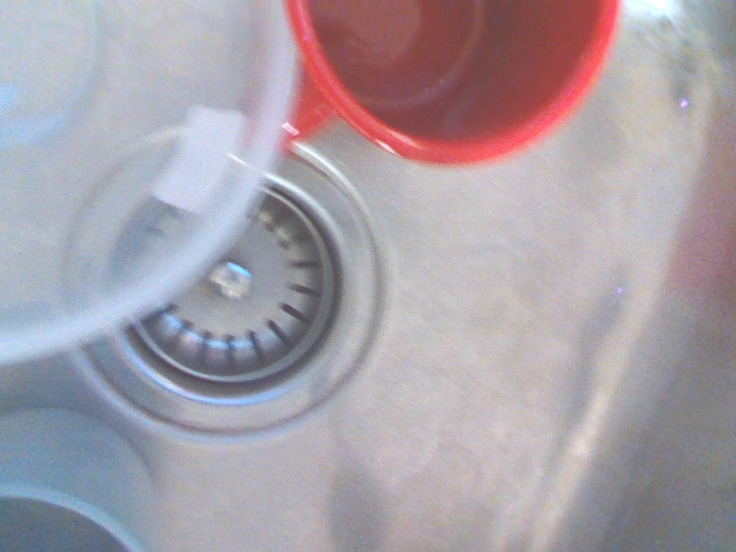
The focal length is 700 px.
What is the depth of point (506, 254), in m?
0.289
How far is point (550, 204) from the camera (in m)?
0.285
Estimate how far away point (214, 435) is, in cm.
27.6
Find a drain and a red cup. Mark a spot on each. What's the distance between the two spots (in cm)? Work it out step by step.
Drain: pixel (230, 299), depth: about 27.0 cm
Red cup: pixel (455, 69), depth: about 25.3 cm
Difference across the image: about 11.9 cm
Depth difference = 27.0 - 25.3 = 1.7 cm
Total distance = sqrt(difference across the image^2 + depth difference^2) = sqrt(11.9^2 + 1.7^2) = 12.0 cm
